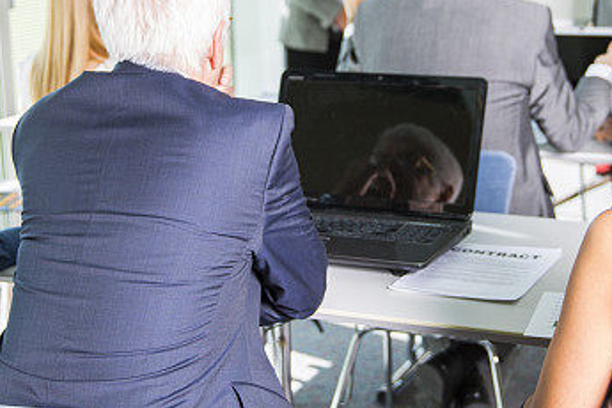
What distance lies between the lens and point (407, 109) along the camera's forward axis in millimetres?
2459

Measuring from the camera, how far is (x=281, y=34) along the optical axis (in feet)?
18.6

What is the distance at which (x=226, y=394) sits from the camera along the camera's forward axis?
5.49ft

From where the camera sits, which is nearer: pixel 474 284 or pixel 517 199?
pixel 474 284

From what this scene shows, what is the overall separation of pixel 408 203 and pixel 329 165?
19 centimetres

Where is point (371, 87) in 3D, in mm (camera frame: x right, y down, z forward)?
(140, -247, 2478)

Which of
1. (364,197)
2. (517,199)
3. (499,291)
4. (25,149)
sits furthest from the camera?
(517,199)

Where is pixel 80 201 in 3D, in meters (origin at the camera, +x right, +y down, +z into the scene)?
(-0.30, 0.00, 1.58)

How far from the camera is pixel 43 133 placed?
1.63 metres

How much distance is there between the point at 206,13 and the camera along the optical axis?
1714 millimetres

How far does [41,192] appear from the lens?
1624mm

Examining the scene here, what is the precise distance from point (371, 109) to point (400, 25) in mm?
567

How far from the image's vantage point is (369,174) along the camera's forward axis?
8.15 feet

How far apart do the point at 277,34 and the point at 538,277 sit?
4.37m

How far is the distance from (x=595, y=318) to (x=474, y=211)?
1.25 metres

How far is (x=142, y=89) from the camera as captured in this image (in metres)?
1.60

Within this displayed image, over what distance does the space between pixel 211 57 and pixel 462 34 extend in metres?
1.25

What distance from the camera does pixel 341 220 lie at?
2.44 meters

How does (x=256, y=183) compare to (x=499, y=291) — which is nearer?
(x=256, y=183)

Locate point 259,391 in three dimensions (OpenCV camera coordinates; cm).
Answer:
(-7, 27, 174)

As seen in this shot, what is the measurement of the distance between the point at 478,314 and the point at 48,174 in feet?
2.60

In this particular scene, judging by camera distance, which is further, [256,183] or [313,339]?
[313,339]

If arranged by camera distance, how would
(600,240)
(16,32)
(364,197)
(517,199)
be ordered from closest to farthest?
(600,240) → (364,197) → (517,199) → (16,32)
